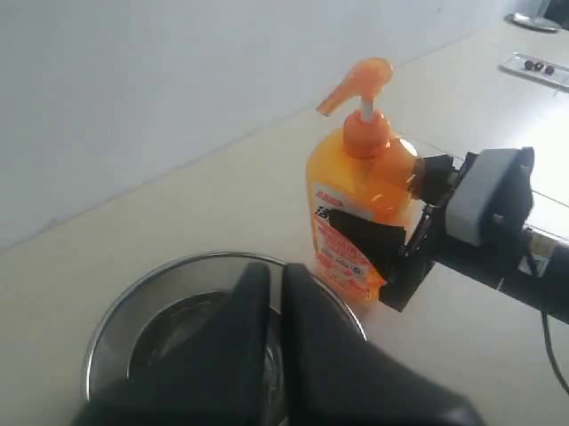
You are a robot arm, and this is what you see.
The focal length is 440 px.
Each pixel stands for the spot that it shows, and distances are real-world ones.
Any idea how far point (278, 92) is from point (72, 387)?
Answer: About 51.5 cm
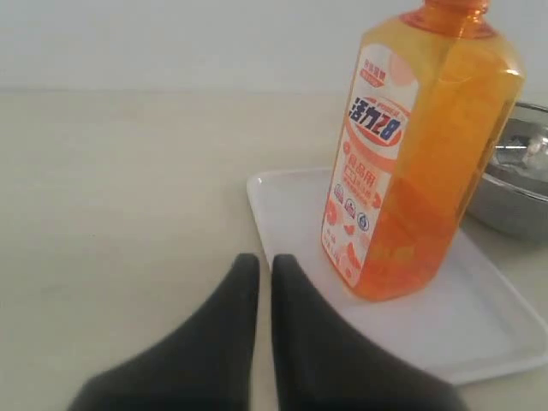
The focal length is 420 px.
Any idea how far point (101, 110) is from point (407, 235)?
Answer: About 43.9 cm
